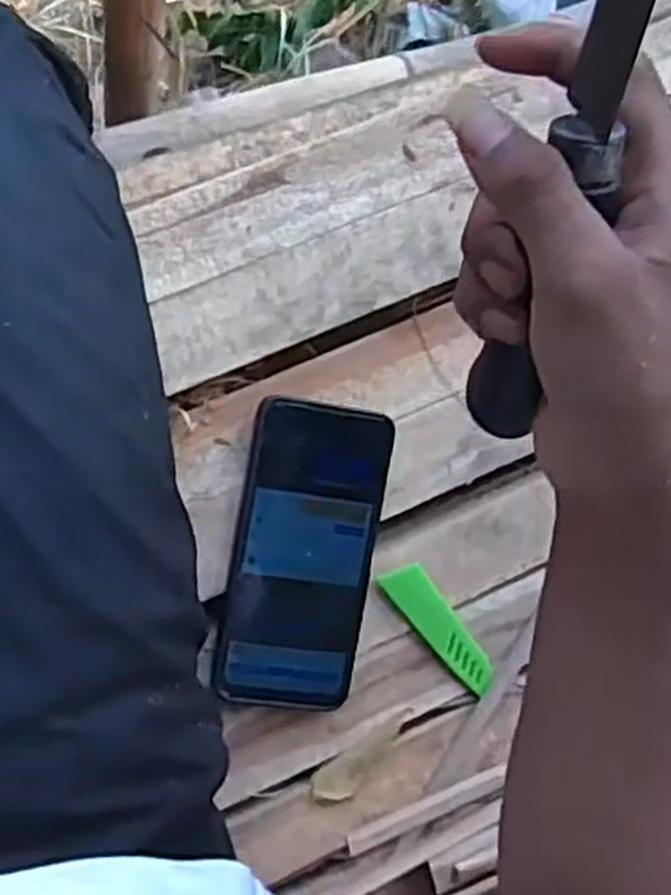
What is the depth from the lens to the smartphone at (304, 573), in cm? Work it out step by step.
Edge pixels: (330, 405), (274, 706)
Actual size parallel to the image plane ≈ 17.3 cm
Size in pixels = √((330 - 274)² + (706 - 405)²) = 306 px
Focal length ≈ 890 px
Depth = focal length × actual size / size in pixels = 890 × 17.3 / 306 = 50.3 cm
